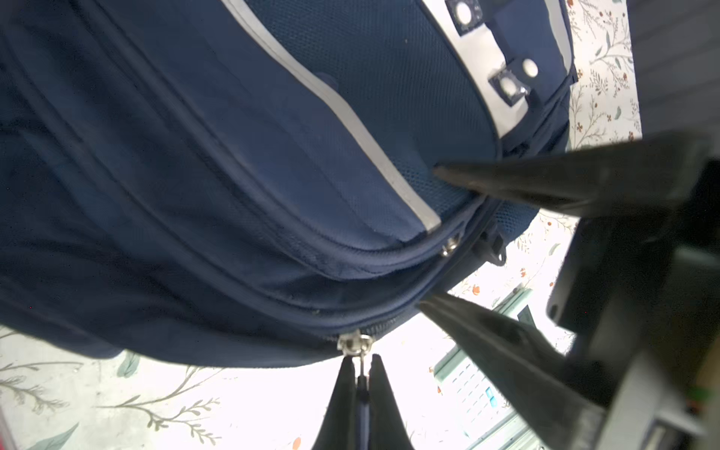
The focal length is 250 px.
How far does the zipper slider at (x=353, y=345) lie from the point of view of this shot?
84 mm.
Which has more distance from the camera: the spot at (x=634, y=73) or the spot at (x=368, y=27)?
The spot at (x=634, y=73).
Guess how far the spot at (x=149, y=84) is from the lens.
83 mm.
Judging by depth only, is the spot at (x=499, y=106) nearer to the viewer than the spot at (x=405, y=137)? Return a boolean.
False
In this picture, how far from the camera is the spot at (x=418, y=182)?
116 mm.
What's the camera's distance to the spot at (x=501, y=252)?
131 mm.
